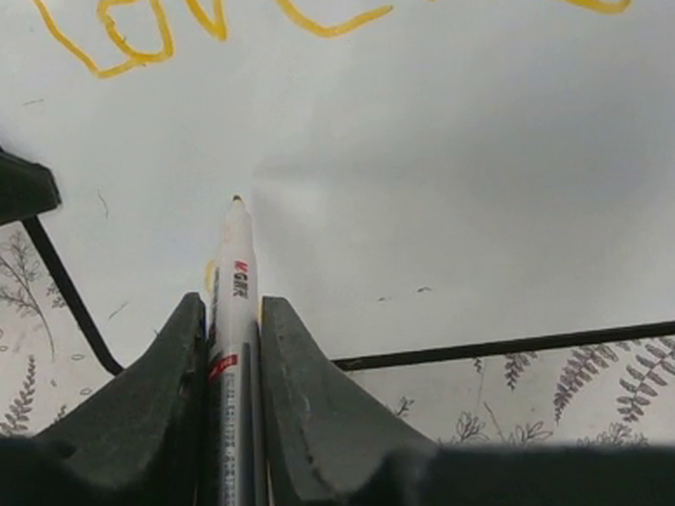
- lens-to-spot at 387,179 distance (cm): 22
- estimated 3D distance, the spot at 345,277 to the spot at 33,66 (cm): 11
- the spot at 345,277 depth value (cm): 24
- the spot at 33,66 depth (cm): 20
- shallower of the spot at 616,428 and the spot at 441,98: spot at 441,98
